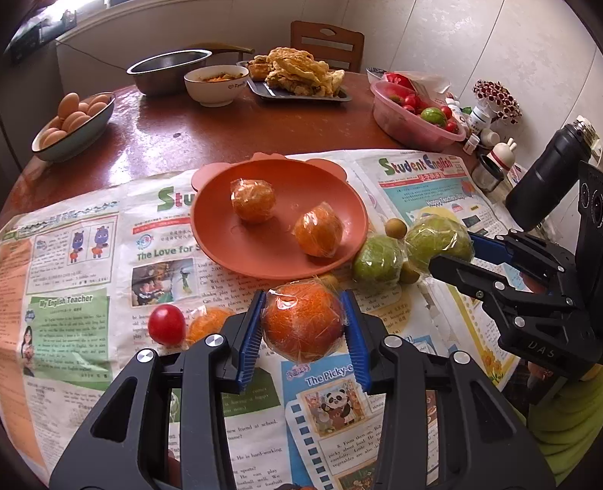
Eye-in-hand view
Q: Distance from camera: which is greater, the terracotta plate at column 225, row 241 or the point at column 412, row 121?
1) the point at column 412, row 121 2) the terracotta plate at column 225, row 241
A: 1)
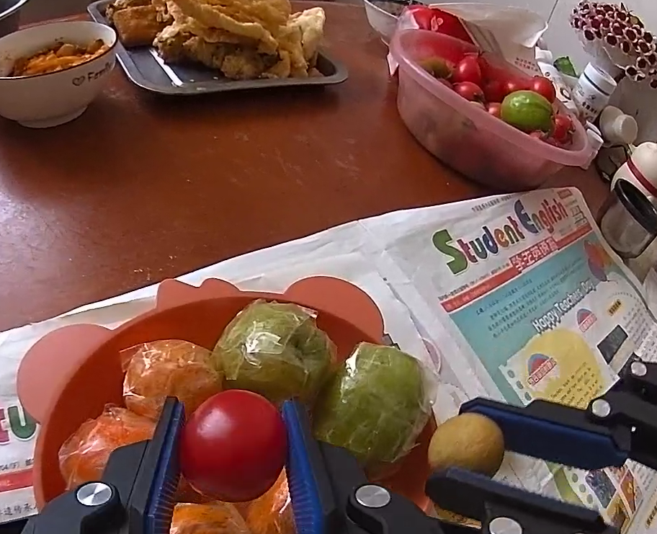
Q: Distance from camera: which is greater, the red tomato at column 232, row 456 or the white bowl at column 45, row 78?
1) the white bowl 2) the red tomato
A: 1)
